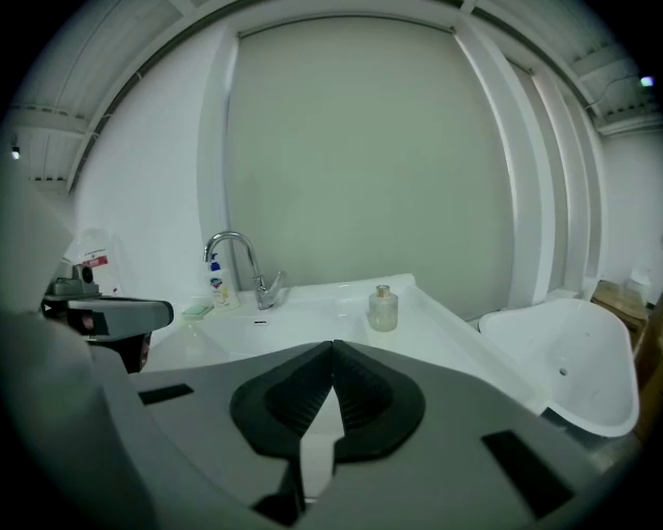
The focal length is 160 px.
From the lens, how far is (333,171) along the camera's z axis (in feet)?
1.970

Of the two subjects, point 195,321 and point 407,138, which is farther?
point 407,138

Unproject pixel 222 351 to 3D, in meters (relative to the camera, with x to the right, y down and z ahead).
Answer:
(-0.380, 0.304, 0.452)

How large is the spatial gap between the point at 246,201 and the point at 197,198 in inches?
8.22

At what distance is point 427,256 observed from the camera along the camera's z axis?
0.658 meters

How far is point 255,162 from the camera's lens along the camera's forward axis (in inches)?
23.46

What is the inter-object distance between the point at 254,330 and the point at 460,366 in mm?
533

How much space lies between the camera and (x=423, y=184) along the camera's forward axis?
597mm

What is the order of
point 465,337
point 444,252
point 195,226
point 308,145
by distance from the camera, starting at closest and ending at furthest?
point 465,337 < point 195,226 < point 308,145 < point 444,252

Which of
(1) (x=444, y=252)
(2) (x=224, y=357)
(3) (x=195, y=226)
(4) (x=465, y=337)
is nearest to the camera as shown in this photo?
(4) (x=465, y=337)

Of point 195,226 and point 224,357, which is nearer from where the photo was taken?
point 224,357

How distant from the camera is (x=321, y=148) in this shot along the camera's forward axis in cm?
58.1

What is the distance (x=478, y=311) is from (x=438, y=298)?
338 millimetres

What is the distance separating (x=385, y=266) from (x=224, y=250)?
720 mm

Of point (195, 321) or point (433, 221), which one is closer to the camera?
point (195, 321)

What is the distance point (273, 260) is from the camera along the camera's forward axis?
2.228 feet

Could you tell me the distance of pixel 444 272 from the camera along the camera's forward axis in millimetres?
671

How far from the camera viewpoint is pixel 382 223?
0.637 metres

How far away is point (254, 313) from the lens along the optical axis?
0.477m

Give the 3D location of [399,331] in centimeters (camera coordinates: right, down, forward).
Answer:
(15.6, 15.4, 33.4)

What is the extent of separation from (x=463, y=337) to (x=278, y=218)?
2.366 ft

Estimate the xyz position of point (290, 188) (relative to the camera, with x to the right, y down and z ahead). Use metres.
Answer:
(-0.170, -0.320, 0.618)

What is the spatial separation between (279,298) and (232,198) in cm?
51.1
